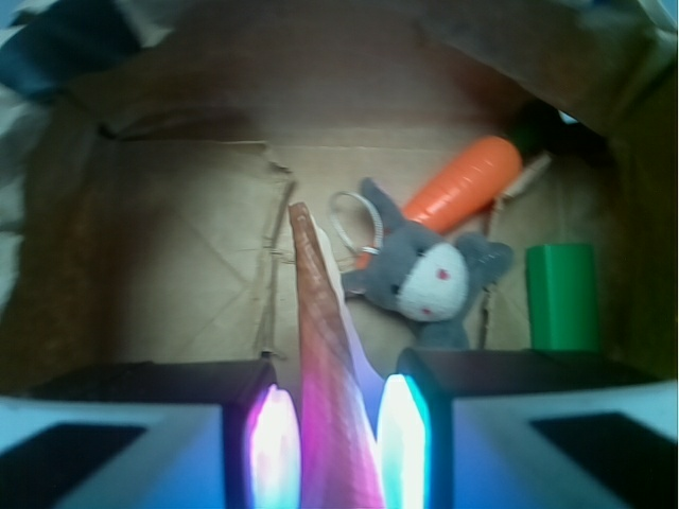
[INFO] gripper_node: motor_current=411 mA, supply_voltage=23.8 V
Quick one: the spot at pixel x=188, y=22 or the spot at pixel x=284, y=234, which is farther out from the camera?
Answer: the spot at pixel x=284, y=234
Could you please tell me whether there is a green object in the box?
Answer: Yes, there is a green object in the box.
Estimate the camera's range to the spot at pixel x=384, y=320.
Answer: 170 mm
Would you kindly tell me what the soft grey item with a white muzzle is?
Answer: A small plush animal toy.
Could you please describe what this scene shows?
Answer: The view looks down into a worn cardboard box, with two dark gripper jaws at the bottom edge and a long brownish strip between them. Inside the box are a small grey plush animal with a white muzzle, an orange carrot-shaped object and a green block. Pink and bluish light glows around the gripper's tips.
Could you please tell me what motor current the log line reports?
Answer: The log line reports a motor current of 411 mA.
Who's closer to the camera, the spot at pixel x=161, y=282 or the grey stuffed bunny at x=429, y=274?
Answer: the grey stuffed bunny at x=429, y=274
